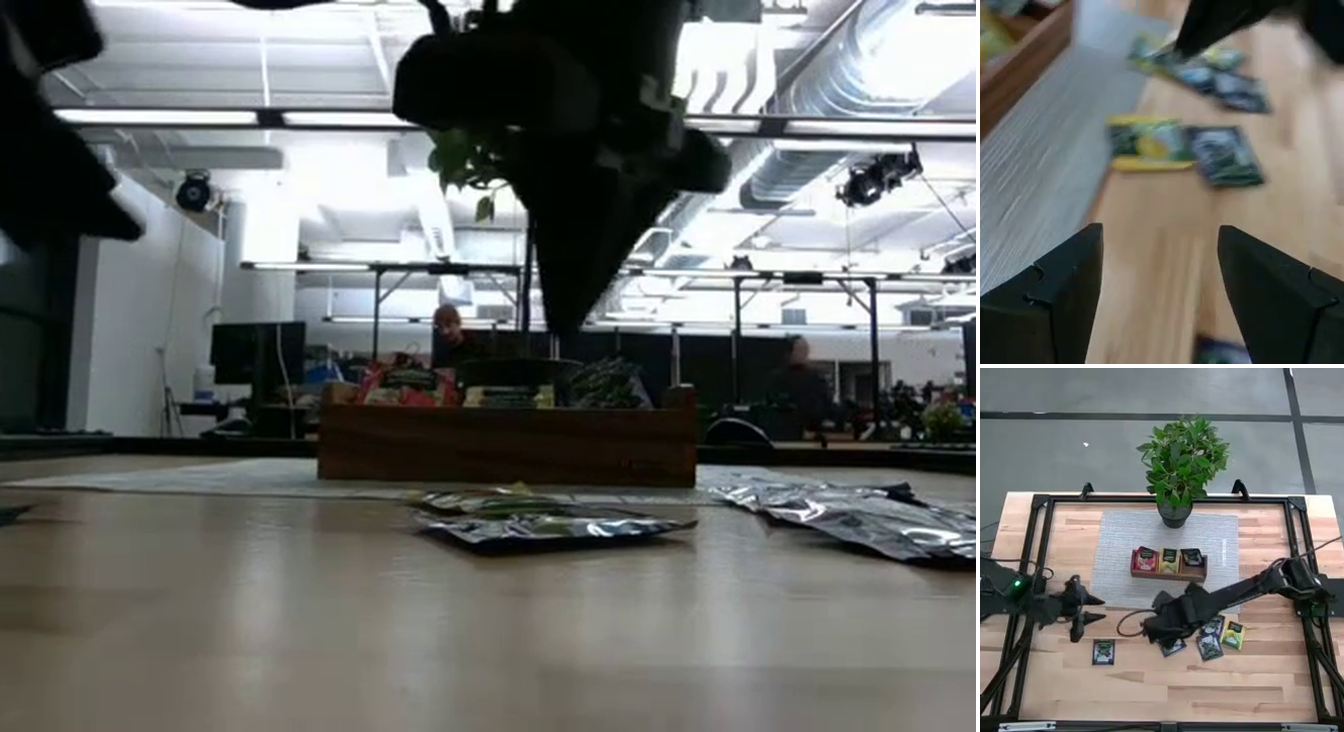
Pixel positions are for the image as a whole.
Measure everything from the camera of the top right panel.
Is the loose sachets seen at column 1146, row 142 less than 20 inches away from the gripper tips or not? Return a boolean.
true
